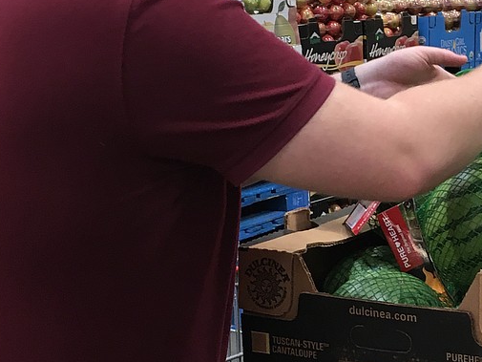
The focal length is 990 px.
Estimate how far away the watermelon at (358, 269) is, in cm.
154.6
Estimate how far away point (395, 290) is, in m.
1.457
